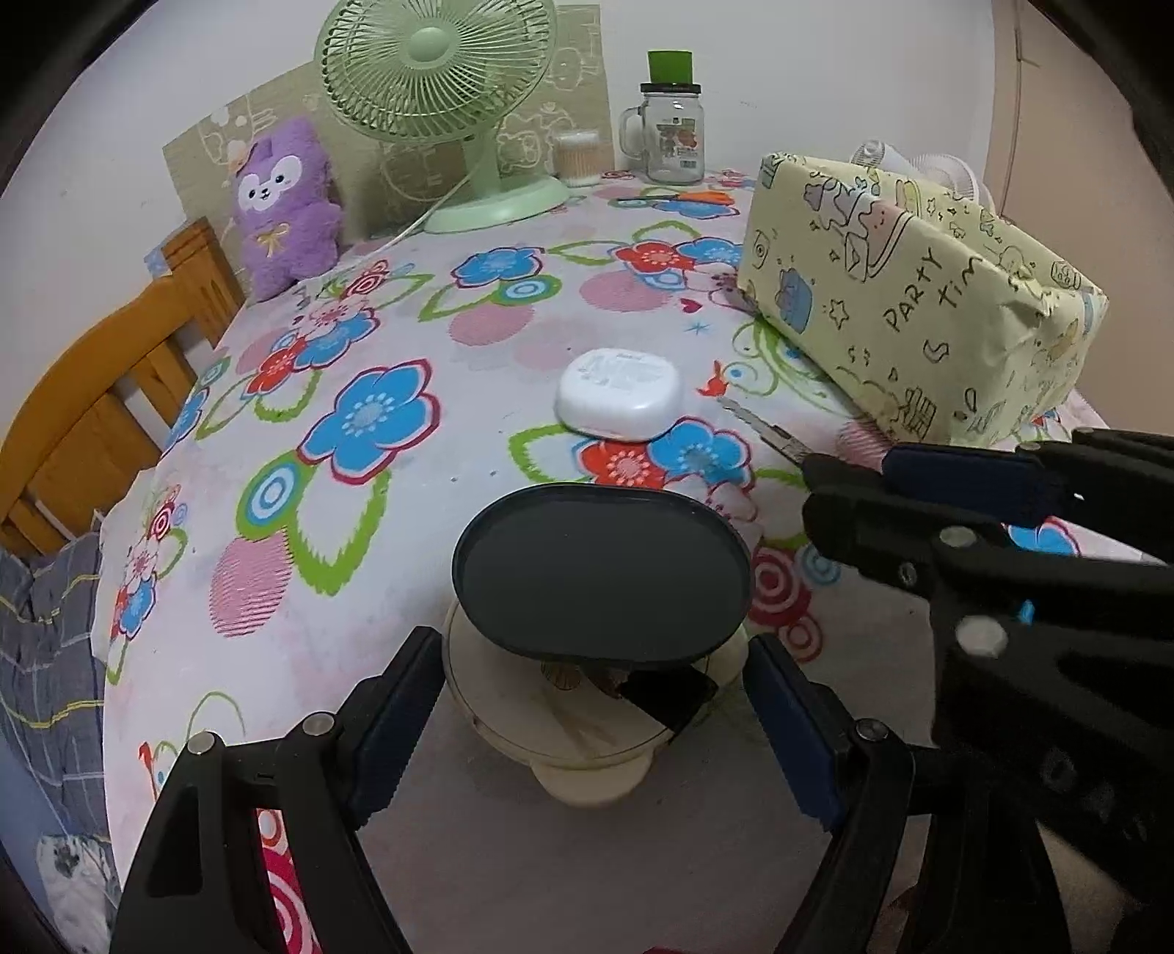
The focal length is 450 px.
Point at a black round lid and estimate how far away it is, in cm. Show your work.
Pixel: (625, 577)
Endpoints: (453, 561), (751, 590)
Apparent span = sqrt((751 - 453)^2 + (590 - 561)^2) = 299 px
Actual span: about 7.2 cm
Depth = focal length * actual span / apparent span = 450 * 7.2 / 299 = 10.8 cm
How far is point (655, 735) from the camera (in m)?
0.096
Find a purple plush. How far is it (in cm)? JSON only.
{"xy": [287, 220], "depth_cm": 32.8}
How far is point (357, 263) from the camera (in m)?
0.381
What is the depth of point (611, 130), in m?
0.461
